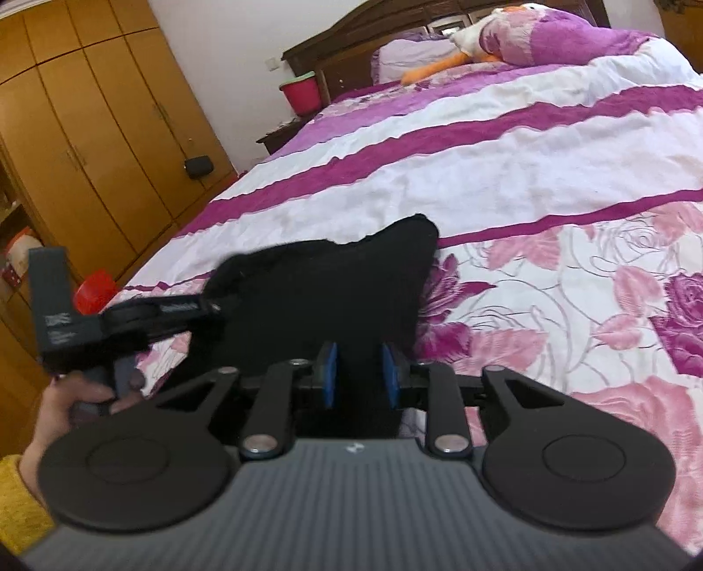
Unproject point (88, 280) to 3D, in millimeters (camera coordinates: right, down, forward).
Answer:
(-1464, 55, 1335)

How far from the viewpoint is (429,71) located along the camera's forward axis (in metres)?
1.26

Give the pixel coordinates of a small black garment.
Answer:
[334,281]

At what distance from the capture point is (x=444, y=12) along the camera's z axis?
1.42 meters

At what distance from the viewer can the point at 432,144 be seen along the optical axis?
1.580 feet

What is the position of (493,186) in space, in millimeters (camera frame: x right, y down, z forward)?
(140, -86, 306)

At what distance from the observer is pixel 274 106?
7.103 ft

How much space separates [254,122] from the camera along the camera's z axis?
228.8 cm

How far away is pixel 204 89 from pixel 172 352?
104.40 inches

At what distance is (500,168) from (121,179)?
7.155 feet

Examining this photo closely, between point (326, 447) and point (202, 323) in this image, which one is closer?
point (326, 447)

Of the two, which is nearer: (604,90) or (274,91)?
(604,90)

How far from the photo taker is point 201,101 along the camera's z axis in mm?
2249

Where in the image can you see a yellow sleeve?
(18,505)

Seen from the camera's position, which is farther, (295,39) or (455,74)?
(295,39)

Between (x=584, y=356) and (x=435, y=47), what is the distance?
1.80m

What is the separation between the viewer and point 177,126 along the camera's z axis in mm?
2060

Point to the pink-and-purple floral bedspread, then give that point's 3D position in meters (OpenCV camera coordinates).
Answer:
(549, 272), at (0.138, 0.002, 0.204)

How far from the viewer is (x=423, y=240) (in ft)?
0.87

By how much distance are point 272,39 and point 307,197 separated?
6.702 feet
